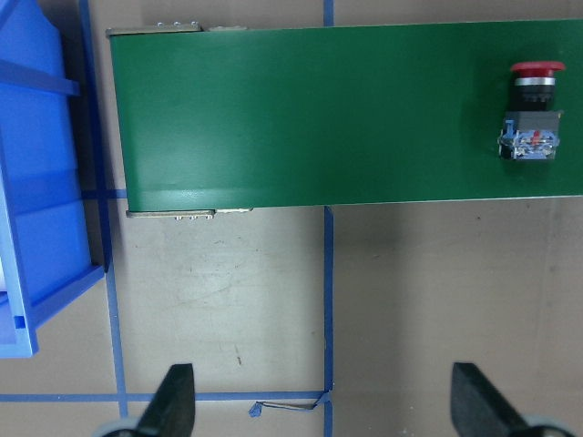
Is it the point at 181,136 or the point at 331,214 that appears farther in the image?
the point at 331,214

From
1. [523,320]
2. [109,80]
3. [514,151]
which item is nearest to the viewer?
[514,151]

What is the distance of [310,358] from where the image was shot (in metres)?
0.48

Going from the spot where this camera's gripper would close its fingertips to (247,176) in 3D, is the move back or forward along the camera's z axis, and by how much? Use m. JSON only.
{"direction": "forward", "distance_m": 0.214}

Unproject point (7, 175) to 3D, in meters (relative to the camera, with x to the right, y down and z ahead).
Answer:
(-0.214, -0.034, 0.315)

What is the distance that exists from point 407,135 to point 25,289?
0.34 metres

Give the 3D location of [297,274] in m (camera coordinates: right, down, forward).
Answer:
(0.004, 0.059, 0.463)

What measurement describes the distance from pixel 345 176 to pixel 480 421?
0.884 feet

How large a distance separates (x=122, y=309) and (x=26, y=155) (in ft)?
0.65

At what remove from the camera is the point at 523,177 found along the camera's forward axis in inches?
14.71

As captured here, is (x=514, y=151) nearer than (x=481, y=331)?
Yes

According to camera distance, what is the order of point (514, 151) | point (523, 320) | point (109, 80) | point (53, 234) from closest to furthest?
point (514, 151)
point (53, 234)
point (109, 80)
point (523, 320)

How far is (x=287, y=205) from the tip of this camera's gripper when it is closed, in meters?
0.23

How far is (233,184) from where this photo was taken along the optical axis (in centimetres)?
37.5

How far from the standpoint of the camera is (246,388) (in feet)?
1.60

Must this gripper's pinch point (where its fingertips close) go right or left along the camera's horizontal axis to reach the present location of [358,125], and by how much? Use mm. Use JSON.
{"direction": "right", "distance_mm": 44}

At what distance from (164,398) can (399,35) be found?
334 mm

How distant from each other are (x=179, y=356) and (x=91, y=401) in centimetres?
12.1

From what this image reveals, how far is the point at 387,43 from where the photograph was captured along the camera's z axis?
354mm

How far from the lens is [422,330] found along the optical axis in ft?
1.56

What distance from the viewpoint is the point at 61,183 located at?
402mm

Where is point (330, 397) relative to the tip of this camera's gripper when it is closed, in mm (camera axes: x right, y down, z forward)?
(30, 148, 329)

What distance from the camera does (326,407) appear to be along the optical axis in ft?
1.61

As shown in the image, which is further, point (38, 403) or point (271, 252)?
point (38, 403)

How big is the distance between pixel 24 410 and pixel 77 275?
0.21 metres

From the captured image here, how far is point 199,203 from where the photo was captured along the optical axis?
14.89 inches

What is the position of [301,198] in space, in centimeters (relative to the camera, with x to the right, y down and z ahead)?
(0.7, -1.9, 37.7)
